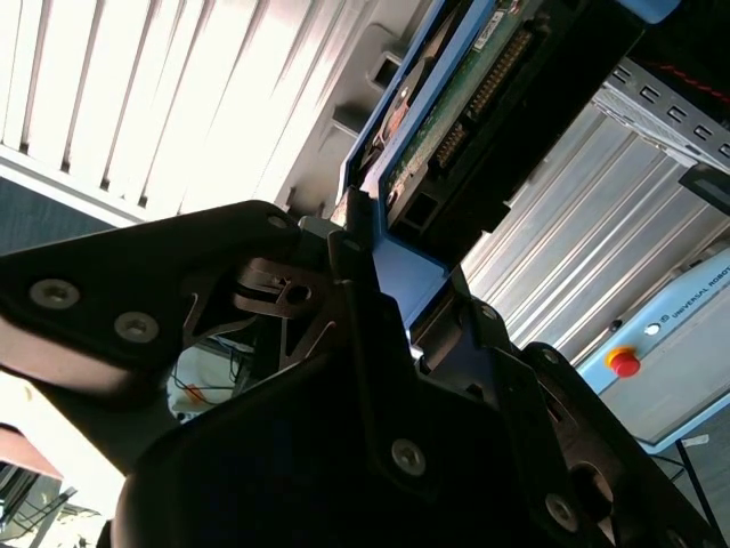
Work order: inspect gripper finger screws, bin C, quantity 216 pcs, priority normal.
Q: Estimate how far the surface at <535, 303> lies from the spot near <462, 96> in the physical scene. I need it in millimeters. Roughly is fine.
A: 460
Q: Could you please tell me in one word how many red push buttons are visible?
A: One
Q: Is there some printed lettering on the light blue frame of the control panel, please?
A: Yes, there is.
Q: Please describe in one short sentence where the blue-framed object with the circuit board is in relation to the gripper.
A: It is between the fingers of the black gripper.
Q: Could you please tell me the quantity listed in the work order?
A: 216 pcs
